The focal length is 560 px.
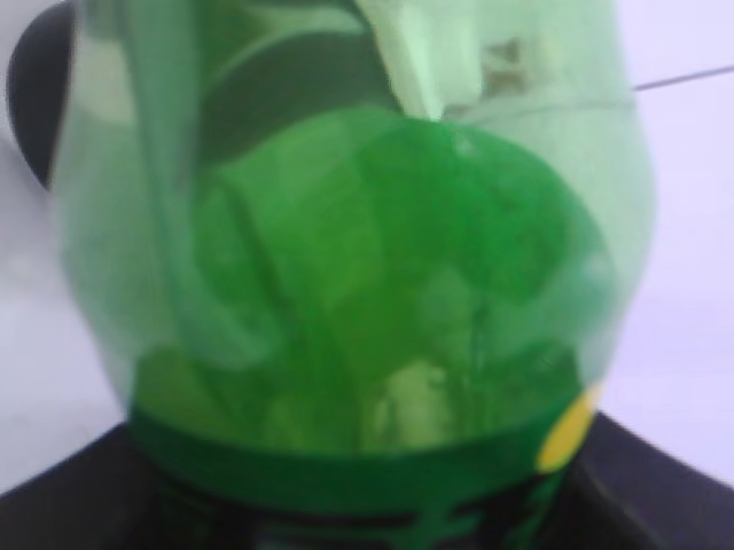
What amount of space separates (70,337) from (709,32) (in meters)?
0.338

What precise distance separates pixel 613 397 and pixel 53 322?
284mm

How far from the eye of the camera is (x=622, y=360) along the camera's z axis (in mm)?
324

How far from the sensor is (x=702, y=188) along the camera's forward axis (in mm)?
321

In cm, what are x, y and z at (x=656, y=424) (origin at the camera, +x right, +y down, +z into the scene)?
(15.5, 9.2, 30.8)

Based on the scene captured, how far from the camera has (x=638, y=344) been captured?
323mm

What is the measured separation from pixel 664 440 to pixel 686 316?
69 mm

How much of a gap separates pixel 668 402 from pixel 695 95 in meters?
0.169

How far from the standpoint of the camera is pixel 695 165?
321 millimetres

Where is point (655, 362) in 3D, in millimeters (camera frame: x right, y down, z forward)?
(159, 61, 316)

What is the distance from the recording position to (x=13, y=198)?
0.169 metres

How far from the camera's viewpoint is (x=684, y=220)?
326 millimetres

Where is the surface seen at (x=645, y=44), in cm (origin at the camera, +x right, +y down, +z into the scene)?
(15.4, -11.8, 31.8)

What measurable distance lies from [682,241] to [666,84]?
3.51 inches

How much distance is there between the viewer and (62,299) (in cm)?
17.5

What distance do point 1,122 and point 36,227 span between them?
3.4cm

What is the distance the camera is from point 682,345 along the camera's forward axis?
313 millimetres

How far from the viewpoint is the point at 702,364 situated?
0.306 m
